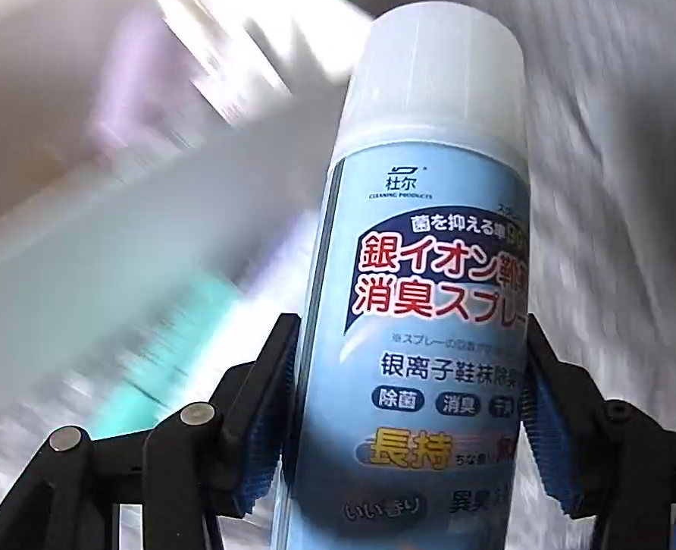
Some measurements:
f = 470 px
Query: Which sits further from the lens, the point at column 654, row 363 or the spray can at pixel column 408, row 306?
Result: point at column 654, row 363
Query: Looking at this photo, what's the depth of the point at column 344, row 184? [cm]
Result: 10.5
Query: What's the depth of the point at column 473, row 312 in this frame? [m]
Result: 0.086
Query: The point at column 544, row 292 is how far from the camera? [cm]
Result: 26.4
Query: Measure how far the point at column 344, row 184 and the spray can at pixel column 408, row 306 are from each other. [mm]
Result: 34
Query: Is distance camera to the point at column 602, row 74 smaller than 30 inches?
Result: Yes
